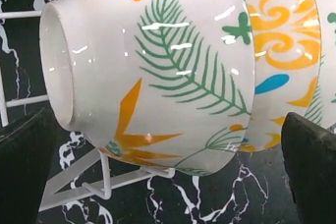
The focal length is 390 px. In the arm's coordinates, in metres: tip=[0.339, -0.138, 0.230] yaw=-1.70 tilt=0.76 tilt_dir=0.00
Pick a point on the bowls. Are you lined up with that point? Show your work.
Bowls: pixel (326, 18)
Going straight down, the gripper lands at: (167, 118)
Gap right in the image ≈ 0.066 m
Gap up in the image ≈ 0.040 m
Image right, in the arm's axes = (cos(yaw), sin(yaw)) = (cos(-1.70), sin(-1.70)) = (-0.129, -0.992)
Image up, in the arm's axes = (-sin(yaw), cos(yaw)) = (0.992, -0.129)
Move = gap right × image right + gap up × image up = 0.066 × (-0.129, -0.992) + 0.040 × (0.992, -0.129) = (0.031, -0.071) m
Goal = tip + move = (0.339, -0.138) + (0.031, -0.071) = (0.370, -0.209) m
Length of the move = √(0.031² + (-0.071)²) = 0.077 m
Lined up (within 0.02 m)? 0.077 ≥ 0.02, so no
